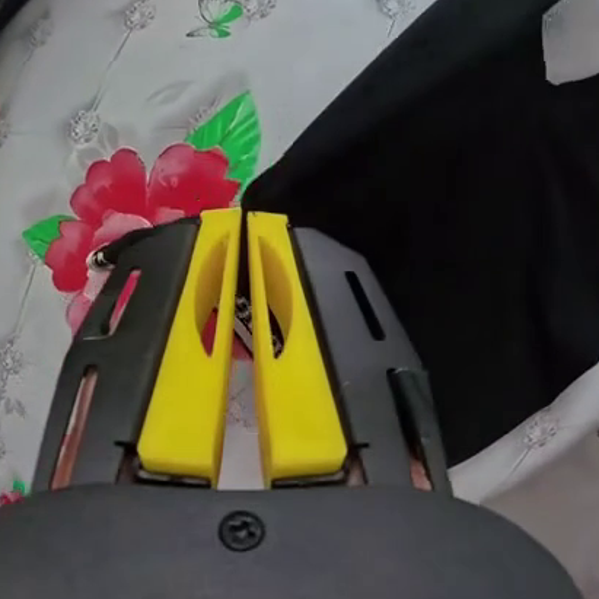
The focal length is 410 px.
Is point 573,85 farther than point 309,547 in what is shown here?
Yes

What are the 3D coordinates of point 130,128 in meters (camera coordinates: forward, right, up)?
(0.341, -0.160, 0.158)

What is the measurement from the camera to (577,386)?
329mm

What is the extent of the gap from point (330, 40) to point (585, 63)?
253 millimetres

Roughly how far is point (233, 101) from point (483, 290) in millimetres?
275

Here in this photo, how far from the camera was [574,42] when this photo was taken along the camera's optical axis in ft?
0.97

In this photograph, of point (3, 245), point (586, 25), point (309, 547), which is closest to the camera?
point (309, 547)

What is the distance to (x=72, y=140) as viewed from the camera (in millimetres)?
348

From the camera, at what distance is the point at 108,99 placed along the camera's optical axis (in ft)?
1.11

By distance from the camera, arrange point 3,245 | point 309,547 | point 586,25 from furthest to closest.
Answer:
point 3,245, point 586,25, point 309,547

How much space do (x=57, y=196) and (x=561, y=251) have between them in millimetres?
477

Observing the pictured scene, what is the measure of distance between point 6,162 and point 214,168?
251 mm

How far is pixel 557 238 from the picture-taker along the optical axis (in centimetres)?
31.8

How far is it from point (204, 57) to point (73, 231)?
0.21 m

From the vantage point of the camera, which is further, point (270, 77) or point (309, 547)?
point (270, 77)

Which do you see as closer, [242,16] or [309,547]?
[309,547]

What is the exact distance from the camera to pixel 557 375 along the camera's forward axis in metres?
0.32

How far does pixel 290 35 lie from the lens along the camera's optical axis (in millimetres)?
320

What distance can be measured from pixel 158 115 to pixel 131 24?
0.12 meters

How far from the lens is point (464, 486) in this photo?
34.8 centimetres

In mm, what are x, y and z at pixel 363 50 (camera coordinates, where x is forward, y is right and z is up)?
(316, 62, 216)

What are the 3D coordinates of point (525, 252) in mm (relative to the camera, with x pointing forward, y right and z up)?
(324, 194, 32)

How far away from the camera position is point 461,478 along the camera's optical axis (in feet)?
1.14
